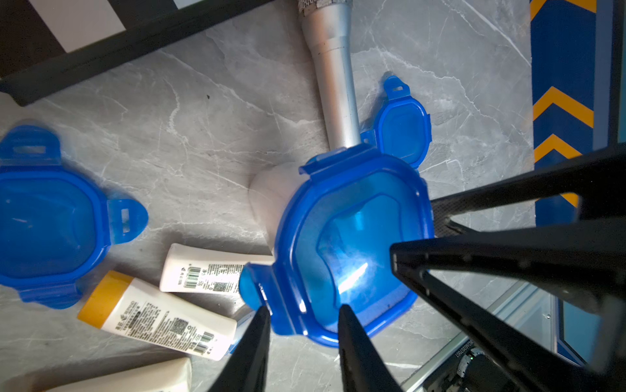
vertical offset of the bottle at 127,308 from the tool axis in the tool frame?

The gripper's vertical error to the bottle at 127,308, expressed in its own frame, is 6.6 centimeters down.

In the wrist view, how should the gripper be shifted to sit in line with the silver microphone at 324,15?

About 1.6 centimeters to the right and 12.9 centimeters up.

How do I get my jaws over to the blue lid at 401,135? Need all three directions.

The fingertips need to go 11.6 centimeters to the right, 2.6 centimeters up and 20.4 centimeters forward.

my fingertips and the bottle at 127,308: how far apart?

About 16.5 centimeters from the bottle at 127,308.

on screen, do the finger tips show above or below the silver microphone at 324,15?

The finger tips appear below the silver microphone at 324,15 in the camera image.

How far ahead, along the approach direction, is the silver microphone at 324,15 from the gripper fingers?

16.4 centimeters more.

